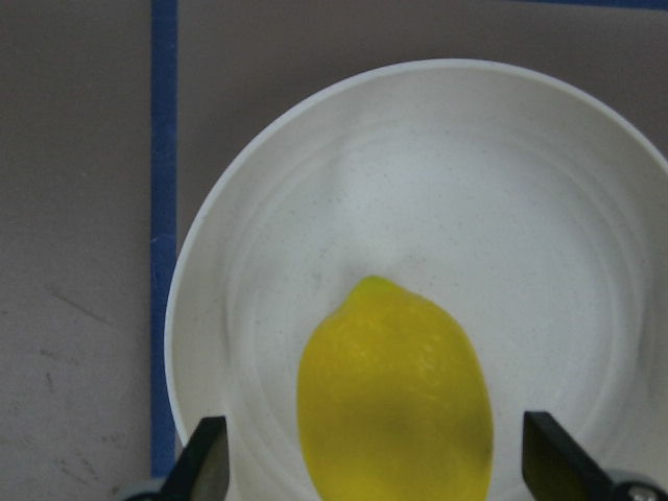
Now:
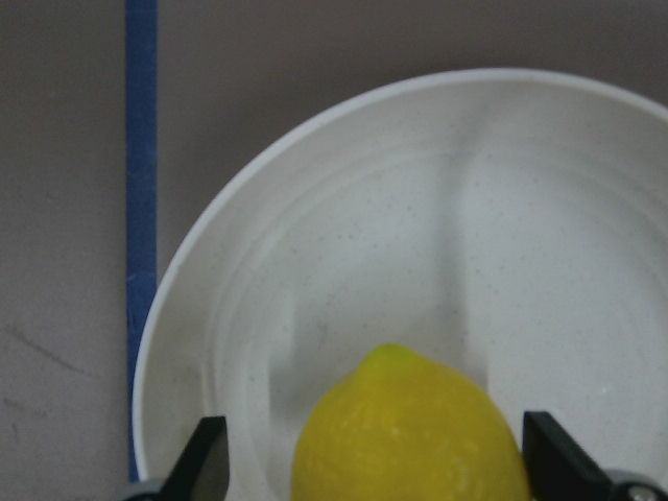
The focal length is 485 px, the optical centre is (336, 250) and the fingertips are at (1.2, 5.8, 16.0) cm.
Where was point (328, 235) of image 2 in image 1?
[320, 199]
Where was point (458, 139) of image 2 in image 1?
[422, 117]
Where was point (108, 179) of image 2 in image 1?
[135, 156]
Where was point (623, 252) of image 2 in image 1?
[555, 208]
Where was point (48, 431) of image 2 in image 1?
[80, 377]
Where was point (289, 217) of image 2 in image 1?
[288, 184]
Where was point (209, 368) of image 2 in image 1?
[223, 313]
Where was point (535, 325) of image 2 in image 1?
[489, 269]
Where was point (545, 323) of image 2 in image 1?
[496, 268]
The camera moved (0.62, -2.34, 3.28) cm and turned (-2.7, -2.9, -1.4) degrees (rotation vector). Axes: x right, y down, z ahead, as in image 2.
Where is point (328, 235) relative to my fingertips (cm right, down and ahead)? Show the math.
Same point in image 1: (320, 199)
Lens distortion: small
Corrected for the turn = (320, 199) rotated by (2.7, 2.9, 1.4) degrees = (346, 176)
Parallax in y = 176 - 235 = -59 px
Pixels from centre = 176 - 250 = -74 px
Depth = (focal length * move down - pixels from centre * move ahead) / parallax = (485 * (-2.34) - (-74) * 3.28) / (-59) = (-1134.9 - (-242.72)) / (-59) = -892.18 / (-59) = 15.1 cm
Right of the camera = (x - centre x) * depth / focal length = (328 - 336) * 15.1 / 485 = -0.2 cm
Down from the camera = (y - centre y) * depth / focal length = (235 - 250) * 15.1 / 485 = -0.5 cm
Offset = (right, down, depth) - fingertips = (-0.2, -0.5, 15.1) - (1.2, 5.8, 16.0) = (-1.4, -6.3, -0.9) cm
Between the fingers? no
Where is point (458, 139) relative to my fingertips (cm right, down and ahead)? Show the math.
Same point in image 1: (422, 117)
Lens distortion: small
Corrected for the turn = (422, 117) rotated by (2.7, 2.9, 1.4) degrees = (453, 93)
Parallax in y = 93 - 139 = -46 px
Pixels from centre = 93 - 250 = -157 px
Depth = (focal length * move down - pixels from centre * move ahead) / parallax = (485 * (-2.34) - (-157) * 3.28) / (-46) = (-1134.9 - (-514.96)) / (-46) = -619.94 / (-46) = 13.5 cm
Right of the camera = (x - centre x) * depth / focal length = (458 - 336) * 13.5 / 485 = 3.4 cm
Down from the camera = (y - centre y) * depth / focal length = (139 - 250) * 13.5 / 485 = -3.1 cm
Offset = (right, down, depth) - fingertips = (3.4, -3.1, 13.5) - (1.2, 5.8, 16.0) = (2.2, -8.9, -2.5) cm
Between the fingers? no
